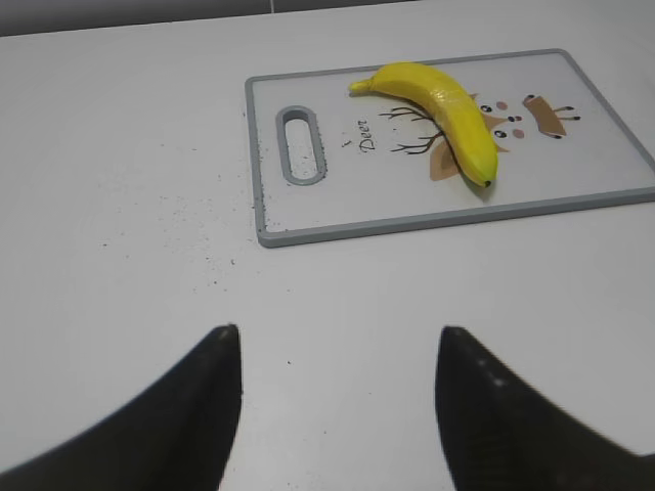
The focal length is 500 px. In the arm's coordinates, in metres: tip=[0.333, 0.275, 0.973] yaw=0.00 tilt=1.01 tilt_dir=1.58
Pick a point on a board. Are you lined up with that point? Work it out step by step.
Board: pixel (338, 220)
Going straight down, the gripper lands: below the picture
Error right in the picture ≈ -0.001 m
Error up in the picture ≈ 0.216 m
Picture right, in the arm's axes = (cos(yaw), sin(yaw)) = (cos(0.00), sin(0.00)) = (1.000, 0.000)
Picture up, in the arm's axes = (-sin(yaw), cos(yaw)) = (0.000, 1.000)
Move = error right × picture right + error up × picture up = -0.001 × (1.000, 0.000) + 0.216 × (0.000, 1.000) = (-0.001, 0.216) m
New position = tip + move = (0.333, 0.275) + (-0.001, 0.216) = (0.332, 0.491) m
Length of the move = √((-0.001)² + 0.216²) = 0.216 m
Lined up (within 0.02 m)? 0.216 ≥ 0.02, so no
